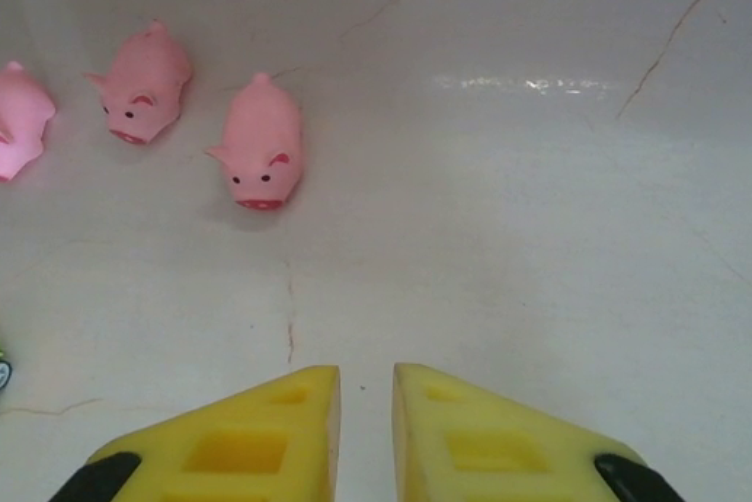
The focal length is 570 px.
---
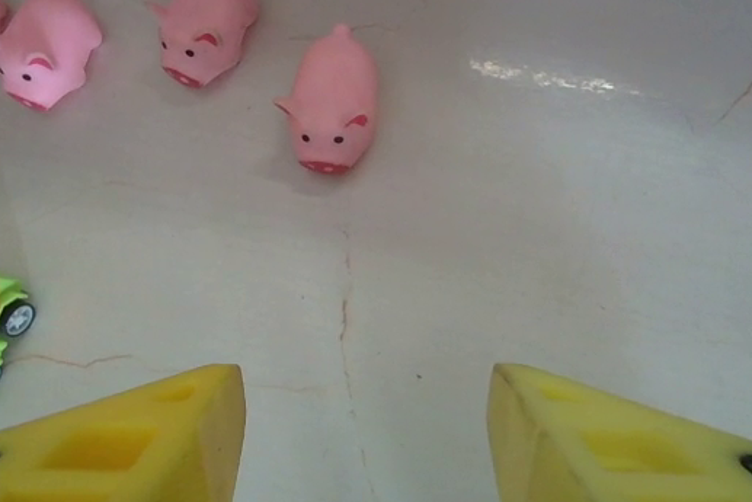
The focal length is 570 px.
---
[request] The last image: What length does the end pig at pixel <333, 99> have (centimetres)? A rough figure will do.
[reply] Approx. 4 centimeters
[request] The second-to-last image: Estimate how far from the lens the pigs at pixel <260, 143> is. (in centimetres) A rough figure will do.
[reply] Approx. 21 centimeters
